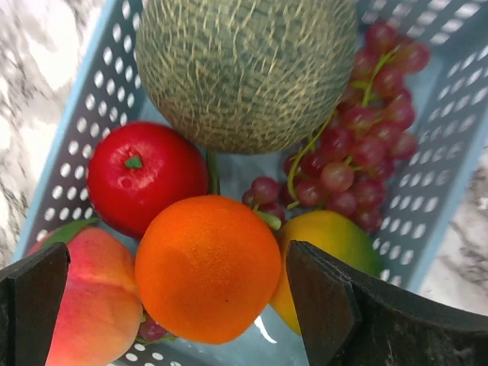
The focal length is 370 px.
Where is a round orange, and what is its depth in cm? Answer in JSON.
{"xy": [207, 259], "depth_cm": 17.3}
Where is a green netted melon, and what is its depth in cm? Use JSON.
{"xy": [244, 55], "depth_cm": 16.1}
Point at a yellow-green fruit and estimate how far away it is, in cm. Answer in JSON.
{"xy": [328, 230], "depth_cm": 20.3}
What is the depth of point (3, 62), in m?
0.32
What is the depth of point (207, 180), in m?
0.24
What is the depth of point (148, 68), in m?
0.19
